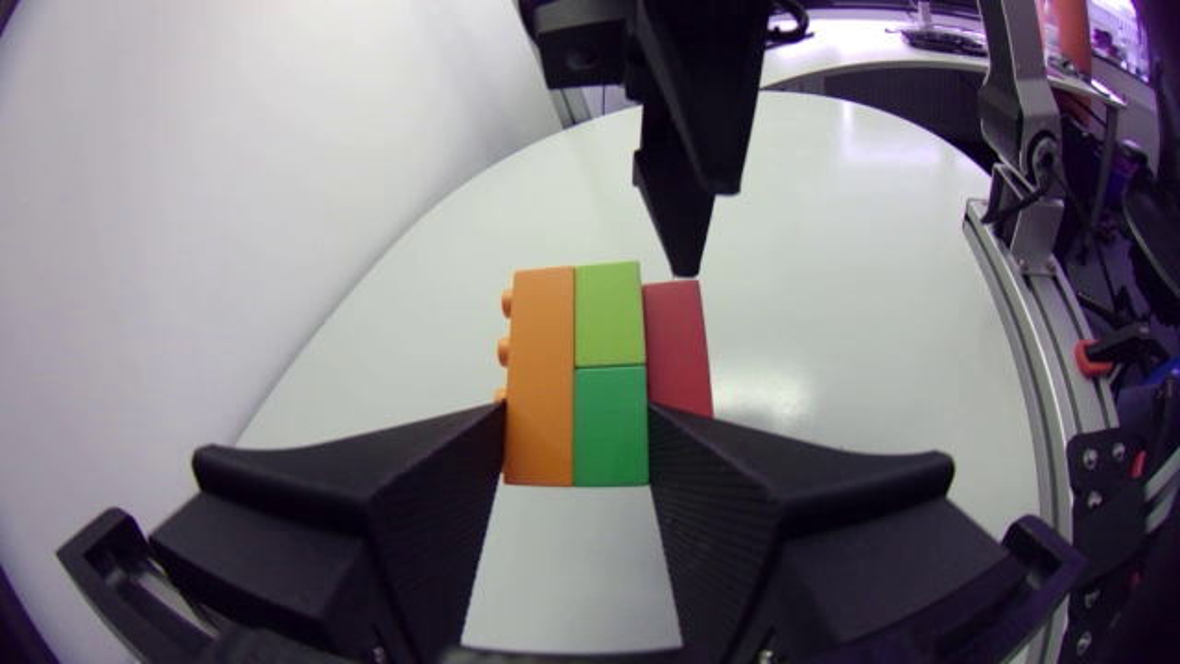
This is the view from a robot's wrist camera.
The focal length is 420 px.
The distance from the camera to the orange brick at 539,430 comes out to ten centimetres.
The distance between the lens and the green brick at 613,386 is ten centimetres.
